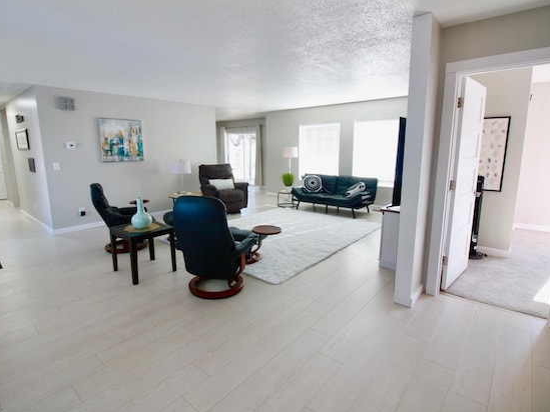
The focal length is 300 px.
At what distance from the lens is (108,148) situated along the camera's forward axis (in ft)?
17.8

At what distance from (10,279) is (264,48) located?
376cm

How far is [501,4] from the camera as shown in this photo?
2201mm

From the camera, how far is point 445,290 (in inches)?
121

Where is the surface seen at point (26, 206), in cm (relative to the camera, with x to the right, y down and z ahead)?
(-534, 1, 616)

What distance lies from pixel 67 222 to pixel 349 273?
15.9ft

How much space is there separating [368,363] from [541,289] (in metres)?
2.36

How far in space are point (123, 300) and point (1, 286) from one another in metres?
1.47

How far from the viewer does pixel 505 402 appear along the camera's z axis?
174 centimetres

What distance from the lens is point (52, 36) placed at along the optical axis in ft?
8.57

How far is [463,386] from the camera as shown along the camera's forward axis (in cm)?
185

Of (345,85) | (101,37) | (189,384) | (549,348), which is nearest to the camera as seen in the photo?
(189,384)

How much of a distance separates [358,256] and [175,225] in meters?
2.44

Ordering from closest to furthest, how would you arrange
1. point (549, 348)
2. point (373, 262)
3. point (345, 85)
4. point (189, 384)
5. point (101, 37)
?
point (189, 384) < point (549, 348) < point (101, 37) < point (373, 262) < point (345, 85)

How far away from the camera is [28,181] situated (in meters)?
5.72

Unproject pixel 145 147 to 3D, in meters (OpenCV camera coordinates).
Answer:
(-2.67, -1.21, 5.99)

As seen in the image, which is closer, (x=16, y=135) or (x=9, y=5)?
(x=9, y=5)

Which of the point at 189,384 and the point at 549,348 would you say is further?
the point at 549,348

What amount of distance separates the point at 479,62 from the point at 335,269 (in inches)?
95.0

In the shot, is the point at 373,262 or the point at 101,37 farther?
the point at 373,262

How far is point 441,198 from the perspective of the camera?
281 cm

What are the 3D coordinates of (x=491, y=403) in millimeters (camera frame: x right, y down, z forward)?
(1216, 1116, 1732)

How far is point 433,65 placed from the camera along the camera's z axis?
2.54 metres
